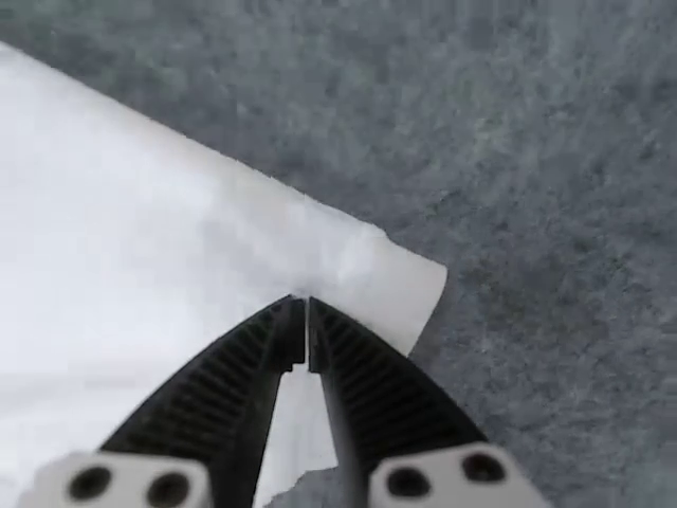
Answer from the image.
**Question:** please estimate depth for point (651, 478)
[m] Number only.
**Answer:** 0.17

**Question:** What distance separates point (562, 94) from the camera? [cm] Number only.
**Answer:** 12

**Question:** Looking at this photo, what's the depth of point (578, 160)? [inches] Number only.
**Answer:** 5

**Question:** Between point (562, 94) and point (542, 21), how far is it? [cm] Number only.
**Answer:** 2

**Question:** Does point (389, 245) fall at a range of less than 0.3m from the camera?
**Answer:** Yes.

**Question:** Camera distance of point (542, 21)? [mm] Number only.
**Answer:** 113

